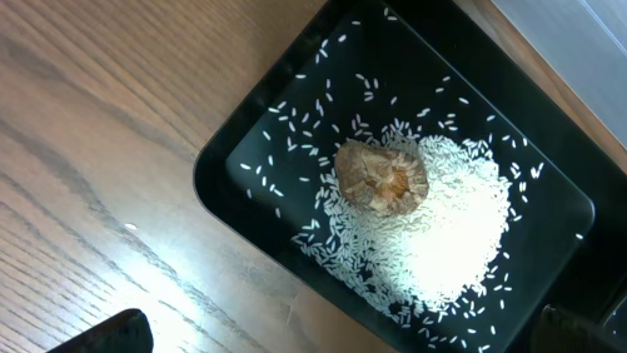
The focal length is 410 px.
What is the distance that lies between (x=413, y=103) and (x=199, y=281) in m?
0.184

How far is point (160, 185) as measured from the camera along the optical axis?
10.18 inches

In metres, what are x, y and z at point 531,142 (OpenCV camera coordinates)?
(0.163, -0.026, 0.292)

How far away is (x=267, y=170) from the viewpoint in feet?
0.866

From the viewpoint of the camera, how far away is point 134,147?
0.841 ft

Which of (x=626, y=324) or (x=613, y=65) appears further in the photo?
(x=626, y=324)

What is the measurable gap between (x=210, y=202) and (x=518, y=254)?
22.5cm

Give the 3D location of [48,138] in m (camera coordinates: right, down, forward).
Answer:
(-0.155, -0.022, 0.250)

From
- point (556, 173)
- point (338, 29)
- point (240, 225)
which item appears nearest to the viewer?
point (240, 225)

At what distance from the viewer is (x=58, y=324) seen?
0.252 meters

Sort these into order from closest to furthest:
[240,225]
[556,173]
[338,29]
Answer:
[240,225] → [338,29] → [556,173]

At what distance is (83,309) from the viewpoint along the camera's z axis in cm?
25.3

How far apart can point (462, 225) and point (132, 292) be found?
8.79 inches

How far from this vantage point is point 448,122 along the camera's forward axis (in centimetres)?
28.2

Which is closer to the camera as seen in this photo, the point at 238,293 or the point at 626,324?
the point at 238,293

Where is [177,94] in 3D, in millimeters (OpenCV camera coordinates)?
(-84, -51, 259)

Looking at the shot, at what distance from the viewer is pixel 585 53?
264 mm

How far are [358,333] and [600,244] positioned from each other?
7.75 inches

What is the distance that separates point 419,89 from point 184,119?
15.7 cm

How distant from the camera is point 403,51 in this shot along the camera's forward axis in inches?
10.86

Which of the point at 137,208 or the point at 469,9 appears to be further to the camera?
the point at 469,9

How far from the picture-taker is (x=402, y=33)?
27.6cm

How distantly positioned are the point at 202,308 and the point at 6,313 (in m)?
0.109
